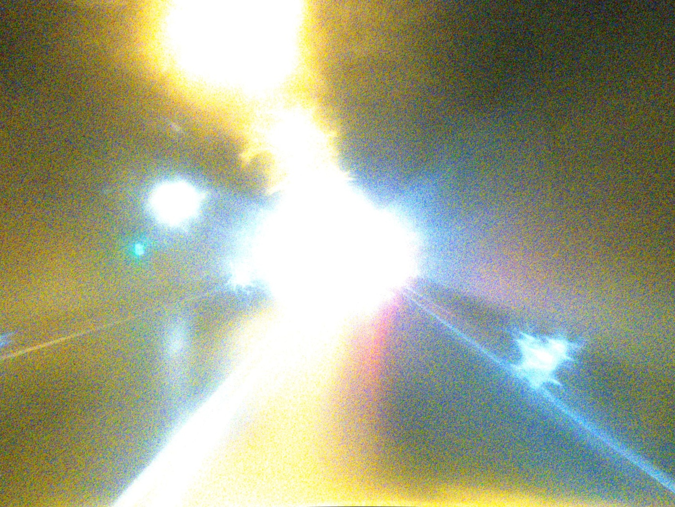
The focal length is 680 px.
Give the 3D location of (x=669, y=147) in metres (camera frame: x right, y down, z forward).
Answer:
(4.01, -1.22, 8.07)

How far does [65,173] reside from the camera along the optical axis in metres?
15.8

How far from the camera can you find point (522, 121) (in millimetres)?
13650

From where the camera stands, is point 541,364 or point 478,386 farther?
point 541,364

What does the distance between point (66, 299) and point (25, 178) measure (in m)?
3.02

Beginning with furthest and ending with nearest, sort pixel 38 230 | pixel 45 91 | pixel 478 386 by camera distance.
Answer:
pixel 38 230
pixel 45 91
pixel 478 386

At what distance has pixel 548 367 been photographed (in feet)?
27.4

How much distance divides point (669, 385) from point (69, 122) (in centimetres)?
1334

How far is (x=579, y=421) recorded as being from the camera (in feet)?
21.0

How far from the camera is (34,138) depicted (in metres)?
14.2

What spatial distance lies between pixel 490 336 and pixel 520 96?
4.89 m

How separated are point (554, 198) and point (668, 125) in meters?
4.76

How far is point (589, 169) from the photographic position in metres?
11.0

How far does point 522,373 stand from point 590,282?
10.8 ft

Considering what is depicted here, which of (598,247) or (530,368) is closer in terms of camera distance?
(530,368)

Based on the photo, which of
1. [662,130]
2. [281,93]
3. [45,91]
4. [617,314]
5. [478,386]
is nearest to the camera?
[478,386]

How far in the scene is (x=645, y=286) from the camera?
8.70 metres

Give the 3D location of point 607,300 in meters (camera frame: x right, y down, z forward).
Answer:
(4.01, 0.66, 9.98)

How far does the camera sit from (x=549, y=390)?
7345 mm

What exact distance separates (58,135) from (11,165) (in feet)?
6.57

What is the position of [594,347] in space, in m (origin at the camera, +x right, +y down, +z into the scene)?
(3.54, 1.24, 9.28)

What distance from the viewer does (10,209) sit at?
13270mm

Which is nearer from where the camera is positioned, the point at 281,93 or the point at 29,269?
the point at 29,269
